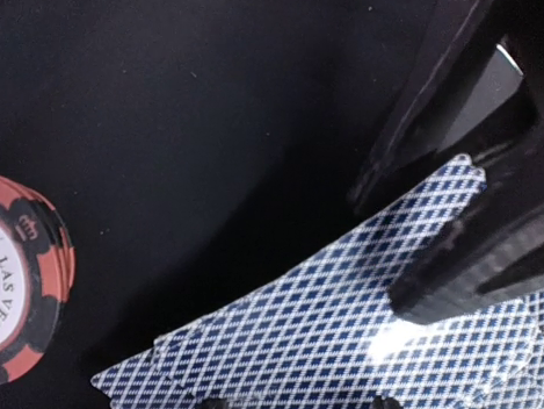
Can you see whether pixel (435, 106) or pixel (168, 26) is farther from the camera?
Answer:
pixel (168, 26)
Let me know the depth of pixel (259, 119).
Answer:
~10.8 cm
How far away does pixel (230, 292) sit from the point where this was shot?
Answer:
~10.3 cm
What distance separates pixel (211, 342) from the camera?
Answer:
~9.5 cm
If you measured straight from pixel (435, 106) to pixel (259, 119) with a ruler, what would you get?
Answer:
~5.1 cm
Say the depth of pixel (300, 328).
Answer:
~9.5 cm
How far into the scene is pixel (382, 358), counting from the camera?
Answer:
~9.4 cm
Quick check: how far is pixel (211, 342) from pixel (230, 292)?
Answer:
~1.5 cm
